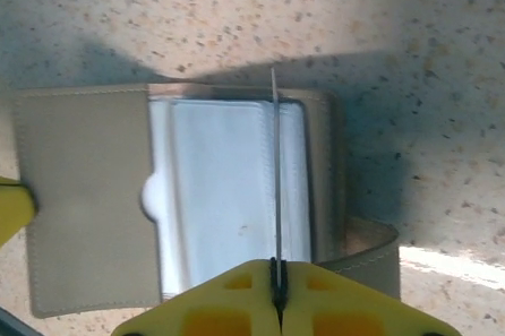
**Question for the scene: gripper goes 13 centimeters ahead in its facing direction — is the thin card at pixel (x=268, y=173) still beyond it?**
No

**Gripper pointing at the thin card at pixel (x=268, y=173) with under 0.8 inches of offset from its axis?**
Yes

